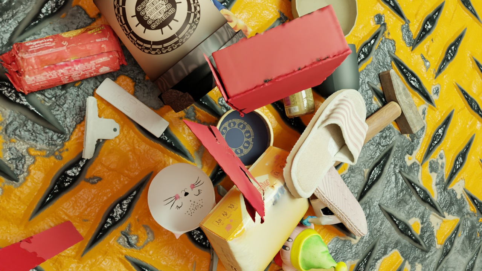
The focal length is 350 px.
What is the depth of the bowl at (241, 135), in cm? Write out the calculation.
Edges: (229, 110), (263, 152)
True span across the view: about 10.2 cm
Span in pixels = sqrt((263 - 229)^2 + (152 - 110)^2) = 54 px
Distance from the camera = focal length * true span / span in pixels = 350 * 10.2 / 54 = 66.1 cm
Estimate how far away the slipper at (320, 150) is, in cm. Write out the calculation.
Edges: (360, 94), (294, 196)
True span across the view: about 21.6 cm
Span in pixels = sqrt((360 - 294)^2 + (196 - 94)^2) = 121 px
Distance from the camera = focal length * true span / span in pixels = 350 * 21.6 / 121 = 62.5 cm
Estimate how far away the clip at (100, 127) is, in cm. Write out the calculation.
Edges: (93, 96), (88, 159)
True span across the view: about 10.3 cm
Span in pixels = sqrt((93 - 88)^2 + (159 - 96)^2) = 63 px
Distance from the camera = focal length * true span / span in pixels = 350 * 10.3 / 63 = 57.2 cm
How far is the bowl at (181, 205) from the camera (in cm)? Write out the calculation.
Edges: (201, 169), (158, 224)
True span across the view: about 12.0 cm
Span in pixels = sqrt((201 - 158)^2 + (224 - 169)^2) = 70 px
Distance from the camera = focal length * true span / span in pixels = 350 * 12.0 / 70 = 60.0 cm
